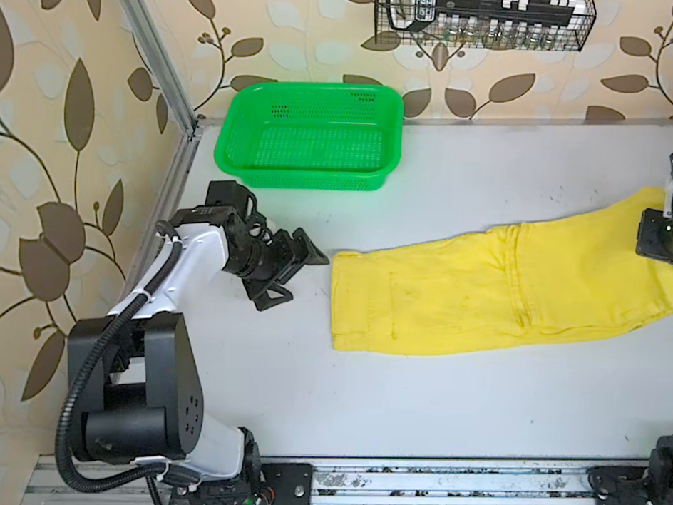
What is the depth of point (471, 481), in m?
0.773
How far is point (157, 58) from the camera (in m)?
1.109
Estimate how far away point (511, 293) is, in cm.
94.5
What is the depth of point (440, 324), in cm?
90.4
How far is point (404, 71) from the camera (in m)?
1.159
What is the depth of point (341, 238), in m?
1.073
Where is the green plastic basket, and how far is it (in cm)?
(276, 135), 120.5 cm
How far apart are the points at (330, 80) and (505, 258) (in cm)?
54.9
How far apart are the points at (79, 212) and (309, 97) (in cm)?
50.8
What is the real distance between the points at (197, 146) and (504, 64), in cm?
71.5
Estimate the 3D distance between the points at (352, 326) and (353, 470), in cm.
21.8
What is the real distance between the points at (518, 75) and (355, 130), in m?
0.388
